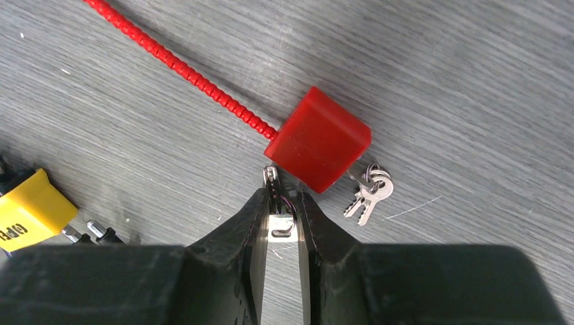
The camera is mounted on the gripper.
Quick one: depth of the point at (394, 56), in m? Digits only. 0.112
Camera distance of the small silver key @ (382, 188), in m? Digits only. 0.138
What's the depth to the point at (204, 99), in m? Digits only. 0.133
Give me the range from the camera to the point at (281, 288). [m] Digits only. 0.192
Please report the distance between the lens and the point at (39, 147). [m] Digits only. 0.164
